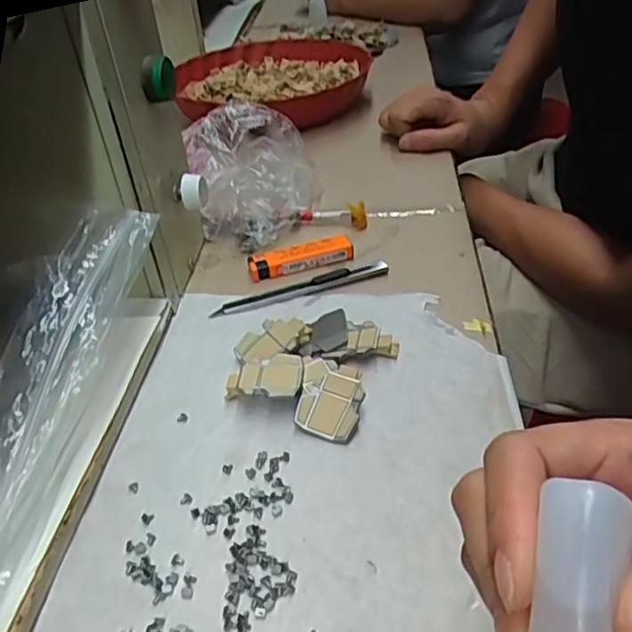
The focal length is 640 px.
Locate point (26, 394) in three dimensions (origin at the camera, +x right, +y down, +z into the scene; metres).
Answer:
(-0.138, 0.037, 0.303)

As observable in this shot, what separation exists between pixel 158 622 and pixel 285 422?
0.12 metres

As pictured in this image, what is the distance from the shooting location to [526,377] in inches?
23.12

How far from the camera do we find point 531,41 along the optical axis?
60.2cm

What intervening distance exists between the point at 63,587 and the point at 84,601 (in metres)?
0.01

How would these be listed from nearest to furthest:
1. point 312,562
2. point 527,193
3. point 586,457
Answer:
point 586,457, point 312,562, point 527,193

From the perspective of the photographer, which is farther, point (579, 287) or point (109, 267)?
point (579, 287)

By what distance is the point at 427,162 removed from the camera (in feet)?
1.96

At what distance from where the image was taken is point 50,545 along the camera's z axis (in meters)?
0.29

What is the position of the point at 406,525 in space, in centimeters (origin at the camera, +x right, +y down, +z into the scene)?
(4.3, 9.9, 30.1)

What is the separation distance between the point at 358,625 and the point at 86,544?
136mm

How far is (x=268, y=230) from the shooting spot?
1.677 feet

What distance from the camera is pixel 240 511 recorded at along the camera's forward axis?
31.6 cm

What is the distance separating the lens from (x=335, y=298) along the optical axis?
1.464 feet

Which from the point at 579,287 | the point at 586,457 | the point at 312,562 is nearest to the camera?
the point at 586,457

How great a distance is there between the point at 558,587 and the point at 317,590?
0.520 ft

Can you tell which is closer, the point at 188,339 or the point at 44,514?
the point at 44,514

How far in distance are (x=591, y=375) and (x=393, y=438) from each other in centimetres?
32.5

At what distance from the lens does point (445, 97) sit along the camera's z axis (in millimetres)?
611

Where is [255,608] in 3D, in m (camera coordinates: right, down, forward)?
(-0.026, 0.127, 0.276)

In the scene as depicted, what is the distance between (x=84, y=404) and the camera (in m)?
0.34

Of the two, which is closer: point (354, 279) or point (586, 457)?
point (586, 457)

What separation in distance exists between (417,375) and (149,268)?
0.19 meters
